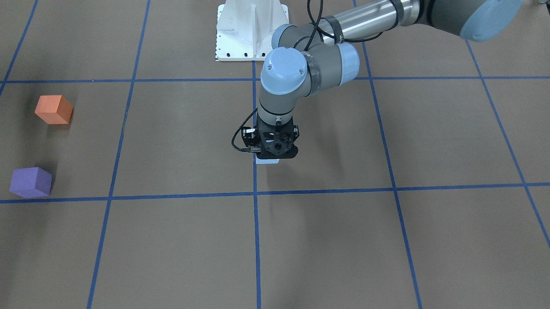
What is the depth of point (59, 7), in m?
1.080
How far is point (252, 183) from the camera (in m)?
0.845
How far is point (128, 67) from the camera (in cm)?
99.0
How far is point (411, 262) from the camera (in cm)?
77.6
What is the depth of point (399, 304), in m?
0.726
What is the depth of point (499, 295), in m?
0.752
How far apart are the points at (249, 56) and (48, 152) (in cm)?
67.3
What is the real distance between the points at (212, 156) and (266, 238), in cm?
28.7
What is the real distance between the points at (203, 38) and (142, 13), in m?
0.256
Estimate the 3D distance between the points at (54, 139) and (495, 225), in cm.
128.7
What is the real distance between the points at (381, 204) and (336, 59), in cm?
47.4
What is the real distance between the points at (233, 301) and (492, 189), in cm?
79.8
